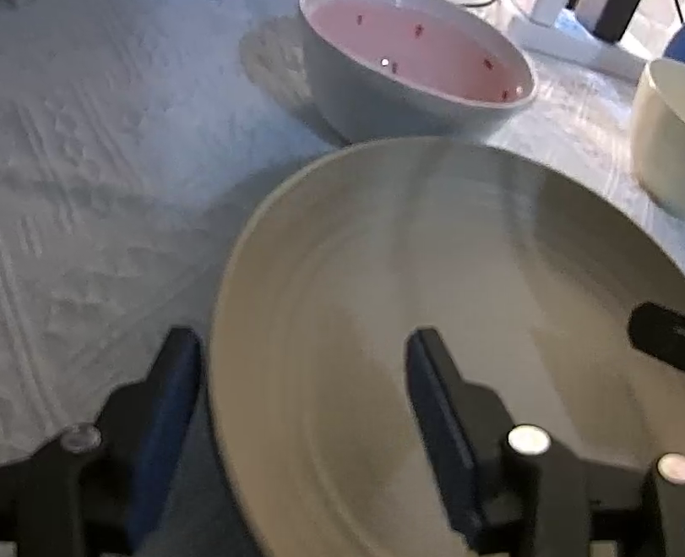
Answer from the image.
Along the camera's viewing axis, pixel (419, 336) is 11.7 cm out.
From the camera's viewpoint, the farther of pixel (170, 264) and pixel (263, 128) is pixel (263, 128).
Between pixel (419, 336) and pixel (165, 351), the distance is 5.6 cm.
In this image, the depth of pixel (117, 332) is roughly 15.2 cm.
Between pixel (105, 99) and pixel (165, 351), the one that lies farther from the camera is pixel (105, 99).
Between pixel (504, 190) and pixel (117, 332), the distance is 15.4 cm.
